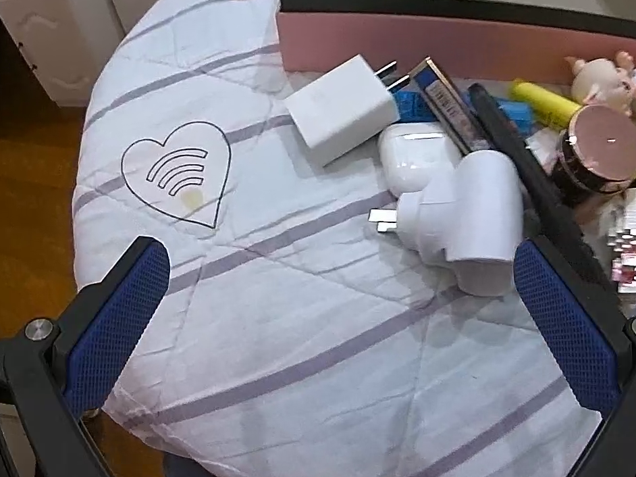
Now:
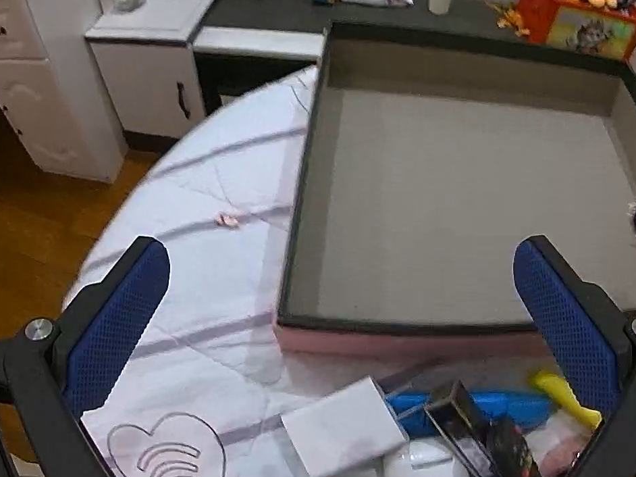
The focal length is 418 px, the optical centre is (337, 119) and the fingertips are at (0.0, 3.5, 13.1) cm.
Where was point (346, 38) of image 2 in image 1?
out of view
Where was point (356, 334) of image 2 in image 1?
[351, 14]
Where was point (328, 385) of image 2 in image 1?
[324, 73]
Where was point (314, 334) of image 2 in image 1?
[314, 20]
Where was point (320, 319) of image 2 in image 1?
out of view
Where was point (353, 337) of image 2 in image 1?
[348, 19]
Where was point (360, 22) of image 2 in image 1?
out of view
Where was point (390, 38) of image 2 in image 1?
out of view
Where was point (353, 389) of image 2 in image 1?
[345, 65]
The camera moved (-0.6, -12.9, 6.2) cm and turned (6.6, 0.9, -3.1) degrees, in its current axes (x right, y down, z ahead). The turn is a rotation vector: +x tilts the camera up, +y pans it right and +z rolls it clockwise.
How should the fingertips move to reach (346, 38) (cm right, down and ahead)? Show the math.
Match in image 1: out of view, so can't triangulate
Depth by eye ≈ 33.1 cm
Right of the camera = (x - centre x) * depth / focal length = (346 - 337) * 33.1 / 418 = 0.7 cm
Down from the camera = (y - centre y) * depth / focal length = (38 - 119) * 33.1 / 418 = -6.4 cm
From the fingertips = (right, down, depth) - fingertips = (0.7, -6.4, 33.1) - (0.0, 3.5, 13.1) = (0.7, -9.9, 20.0) cm
Between the fingers? no
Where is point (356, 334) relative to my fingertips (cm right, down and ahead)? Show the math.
Match in image 1: (351, 14)
Lens distortion: too large to triangulate
Depth by eye ≈ 16.9 cm
Right of the camera ≈ 0.9 cm
Down from the camera ≈ 9.6 cm
From the fingertips = (right, down, depth) - fingertips = (0.9, 9.6, 16.9) - (0.0, 3.5, 13.1) = (0.9, 6.1, 3.8) cm
Between the fingers? no
